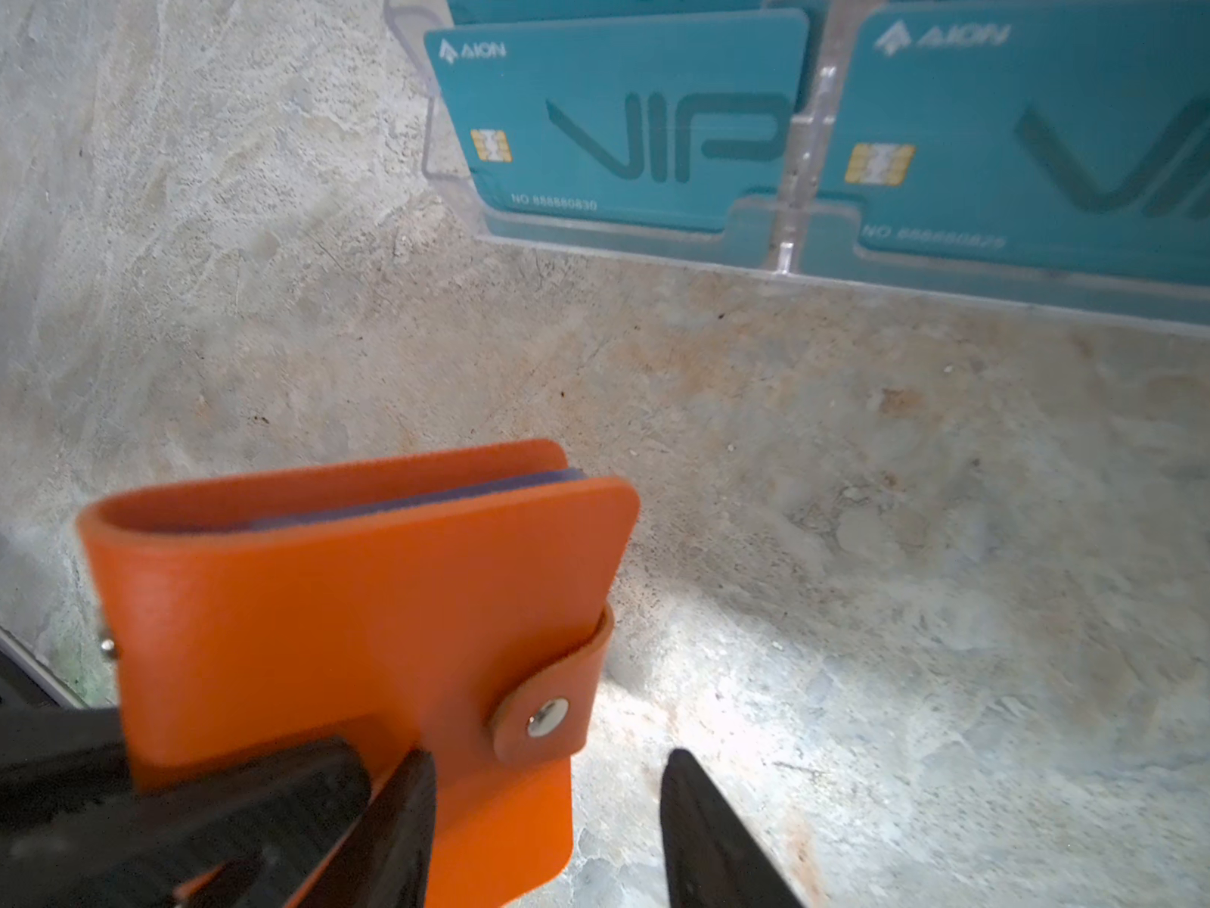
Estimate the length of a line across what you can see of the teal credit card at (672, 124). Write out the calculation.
True size ≈ 8.4 cm
Edges: (458, 136), (790, 118)
Size in the image = √((790 − 458)² + (136 − 118)²) = 332 px
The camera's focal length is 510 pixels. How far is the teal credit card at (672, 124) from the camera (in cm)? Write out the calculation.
Distance = focal length × true size / size in the image = 510 × 8.4 / 332 = 12.9 cm
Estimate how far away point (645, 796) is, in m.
0.165
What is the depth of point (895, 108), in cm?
9.7
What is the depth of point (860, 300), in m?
0.132
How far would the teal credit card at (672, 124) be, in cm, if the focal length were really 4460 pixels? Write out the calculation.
Distance = focal length × true size / size in the image = 4460 × 8.4 / 332 = 112.8 cm
